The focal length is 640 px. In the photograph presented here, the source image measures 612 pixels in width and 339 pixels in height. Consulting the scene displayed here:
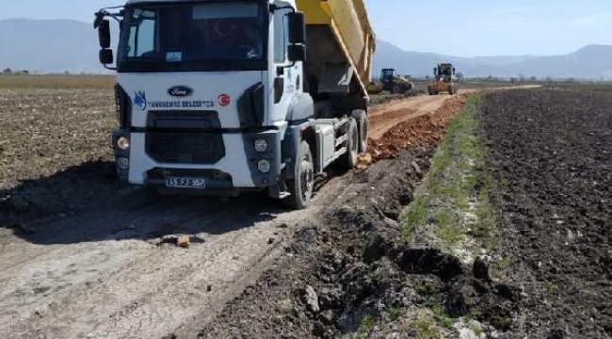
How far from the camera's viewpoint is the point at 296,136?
9.11m

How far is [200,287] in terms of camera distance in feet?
20.8

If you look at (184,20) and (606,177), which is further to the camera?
(606,177)

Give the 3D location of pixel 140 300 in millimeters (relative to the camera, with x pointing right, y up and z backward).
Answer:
(-1538, -1222, -5945)

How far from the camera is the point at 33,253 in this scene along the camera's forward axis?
740cm

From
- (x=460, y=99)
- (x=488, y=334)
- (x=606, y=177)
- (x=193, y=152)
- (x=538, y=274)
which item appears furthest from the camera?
(x=460, y=99)

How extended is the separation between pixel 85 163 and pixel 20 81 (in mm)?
63734

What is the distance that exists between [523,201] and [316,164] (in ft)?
10.6

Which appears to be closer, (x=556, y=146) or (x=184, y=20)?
(x=184, y=20)

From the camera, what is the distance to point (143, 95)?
8.46 meters

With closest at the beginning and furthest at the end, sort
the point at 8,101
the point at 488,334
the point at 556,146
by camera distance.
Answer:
the point at 488,334 < the point at 556,146 < the point at 8,101

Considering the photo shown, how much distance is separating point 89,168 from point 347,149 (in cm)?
497

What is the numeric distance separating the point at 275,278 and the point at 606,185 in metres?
7.43

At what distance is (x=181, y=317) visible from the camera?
5594mm

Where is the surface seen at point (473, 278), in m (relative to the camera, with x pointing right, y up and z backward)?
(1.54, -1.00, -5.89)

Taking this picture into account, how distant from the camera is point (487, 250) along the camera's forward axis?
23.6ft

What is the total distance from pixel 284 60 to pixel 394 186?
127 inches

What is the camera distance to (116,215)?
30.3 feet

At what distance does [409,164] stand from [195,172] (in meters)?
5.97

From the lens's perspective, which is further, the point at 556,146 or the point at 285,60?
the point at 556,146

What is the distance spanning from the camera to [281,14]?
8836 millimetres

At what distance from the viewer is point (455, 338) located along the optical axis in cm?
489

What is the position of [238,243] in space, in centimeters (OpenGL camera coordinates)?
(-83, -91, -788)
